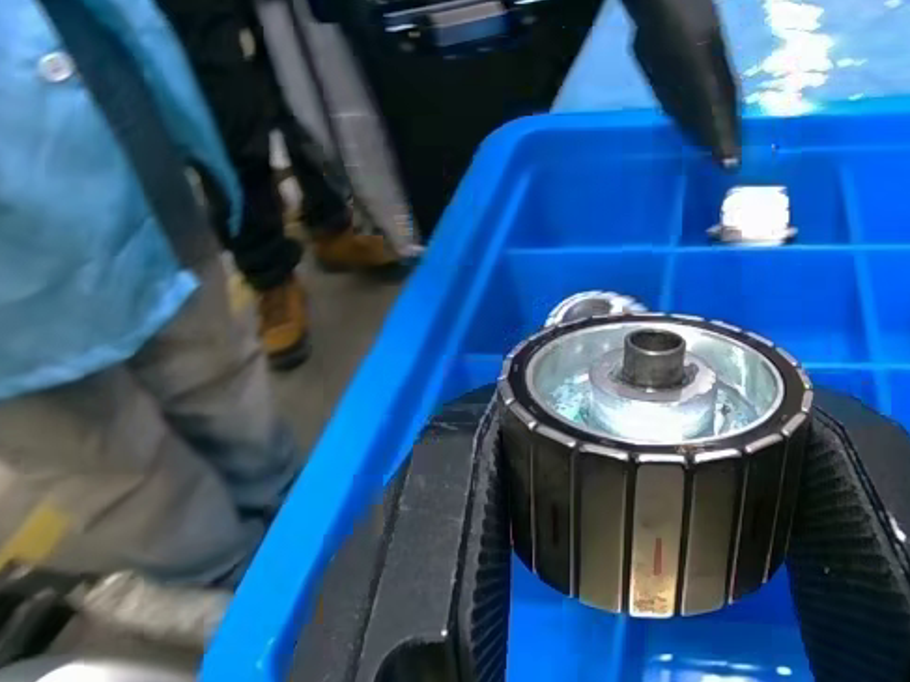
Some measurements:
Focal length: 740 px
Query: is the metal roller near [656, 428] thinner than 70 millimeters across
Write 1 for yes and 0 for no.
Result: 1
